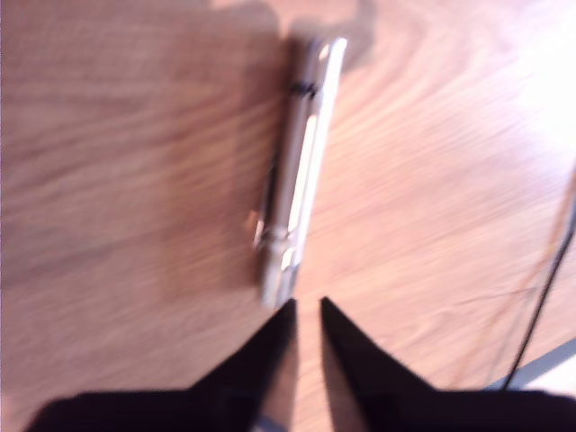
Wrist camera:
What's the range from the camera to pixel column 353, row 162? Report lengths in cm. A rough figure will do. 18 centimetres.
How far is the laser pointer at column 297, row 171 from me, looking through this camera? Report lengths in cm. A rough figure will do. 16 centimetres.
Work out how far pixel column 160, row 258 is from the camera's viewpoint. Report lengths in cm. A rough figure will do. 16 centimetres.
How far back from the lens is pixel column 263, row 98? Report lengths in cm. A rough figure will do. 15 centimetres.
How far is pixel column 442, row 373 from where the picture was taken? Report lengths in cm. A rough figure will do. 30 centimetres.
